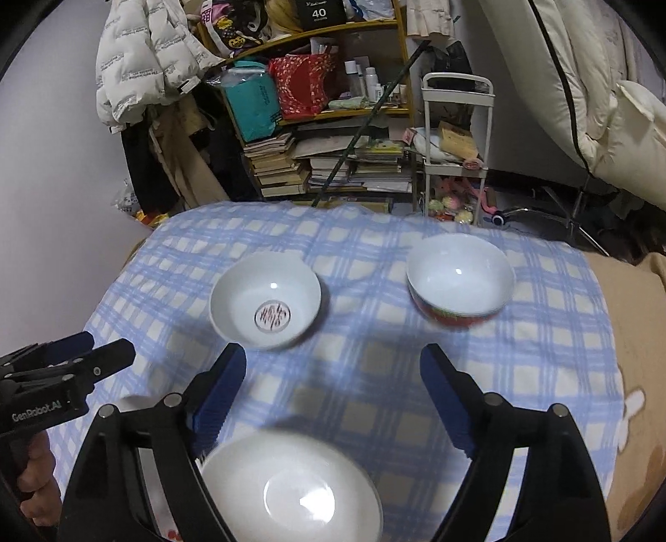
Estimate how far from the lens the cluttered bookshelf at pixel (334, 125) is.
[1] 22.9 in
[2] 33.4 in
[2]
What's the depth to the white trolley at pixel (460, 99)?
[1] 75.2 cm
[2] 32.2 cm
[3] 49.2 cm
[3]
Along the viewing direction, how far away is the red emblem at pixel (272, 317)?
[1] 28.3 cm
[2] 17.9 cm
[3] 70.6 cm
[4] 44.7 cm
[1]
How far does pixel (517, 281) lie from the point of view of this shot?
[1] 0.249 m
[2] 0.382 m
[1]
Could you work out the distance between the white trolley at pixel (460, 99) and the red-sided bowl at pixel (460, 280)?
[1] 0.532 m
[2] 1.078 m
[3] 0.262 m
[1]
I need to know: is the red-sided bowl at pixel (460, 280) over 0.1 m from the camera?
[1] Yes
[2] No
[1]
